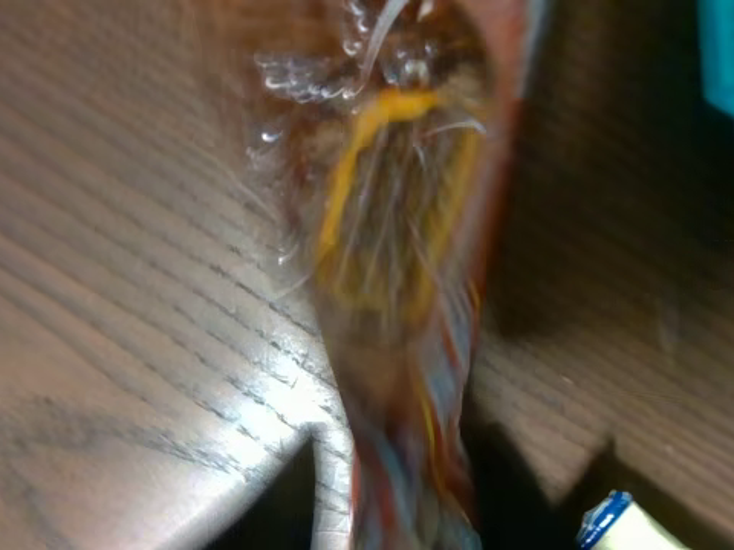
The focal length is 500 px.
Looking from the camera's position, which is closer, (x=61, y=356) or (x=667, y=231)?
(x=667, y=231)

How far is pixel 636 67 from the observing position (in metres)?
0.098

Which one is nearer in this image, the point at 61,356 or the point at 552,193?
the point at 552,193

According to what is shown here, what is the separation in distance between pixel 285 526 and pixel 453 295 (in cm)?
6.3

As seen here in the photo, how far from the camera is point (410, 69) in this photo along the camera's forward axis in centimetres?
10.3

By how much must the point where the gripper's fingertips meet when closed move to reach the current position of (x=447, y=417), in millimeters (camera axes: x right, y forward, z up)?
(16, 24, -1)

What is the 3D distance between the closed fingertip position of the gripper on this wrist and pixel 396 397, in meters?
0.024

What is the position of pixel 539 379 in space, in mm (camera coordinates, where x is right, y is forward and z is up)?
(41, 117, -25)

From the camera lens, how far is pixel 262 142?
11.1 centimetres

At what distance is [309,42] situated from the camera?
0.105 meters

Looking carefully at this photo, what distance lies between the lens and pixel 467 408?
0.395ft

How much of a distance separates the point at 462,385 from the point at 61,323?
0.103 m

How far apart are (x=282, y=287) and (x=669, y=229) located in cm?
8.8

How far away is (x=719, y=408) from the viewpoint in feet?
0.370

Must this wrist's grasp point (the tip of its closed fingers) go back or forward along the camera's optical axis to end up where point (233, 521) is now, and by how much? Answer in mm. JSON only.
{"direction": "back", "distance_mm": 34}

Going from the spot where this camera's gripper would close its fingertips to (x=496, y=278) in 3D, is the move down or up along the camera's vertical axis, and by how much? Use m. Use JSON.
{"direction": "up", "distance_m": 0.033}

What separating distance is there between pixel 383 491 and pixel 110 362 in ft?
0.253

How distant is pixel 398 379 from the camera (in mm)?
118

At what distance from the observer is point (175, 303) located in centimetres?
12.4

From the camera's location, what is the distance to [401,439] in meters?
0.120

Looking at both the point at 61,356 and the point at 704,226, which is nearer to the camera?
the point at 704,226

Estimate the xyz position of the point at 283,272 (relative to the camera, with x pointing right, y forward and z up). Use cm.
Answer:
(-2.0, 11.8, 0.1)

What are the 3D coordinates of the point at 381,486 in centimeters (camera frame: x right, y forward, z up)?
(0.4, 12.3, -5.3)

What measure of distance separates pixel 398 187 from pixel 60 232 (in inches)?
3.27

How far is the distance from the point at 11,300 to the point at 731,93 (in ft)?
0.546
